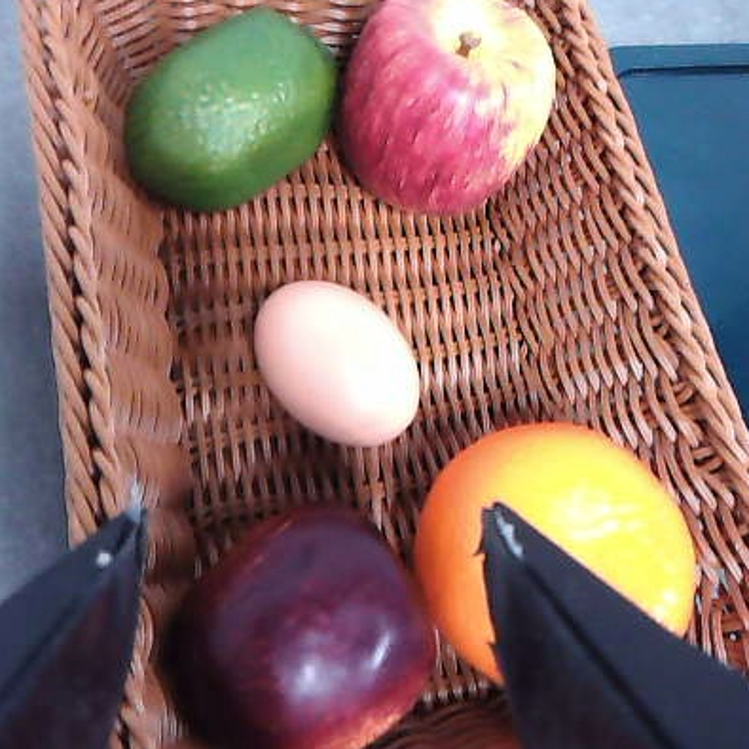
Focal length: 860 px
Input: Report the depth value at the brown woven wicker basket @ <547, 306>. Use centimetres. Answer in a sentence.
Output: It's 31.4 cm away.
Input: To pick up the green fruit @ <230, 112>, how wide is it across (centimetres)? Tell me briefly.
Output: 5.2 cm or so.
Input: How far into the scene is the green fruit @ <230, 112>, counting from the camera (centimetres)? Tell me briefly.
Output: 26.9 cm from the camera.
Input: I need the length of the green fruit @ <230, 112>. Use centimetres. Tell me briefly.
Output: Somewhere around 7.6 cm.
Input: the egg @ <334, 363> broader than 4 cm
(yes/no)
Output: Yes.
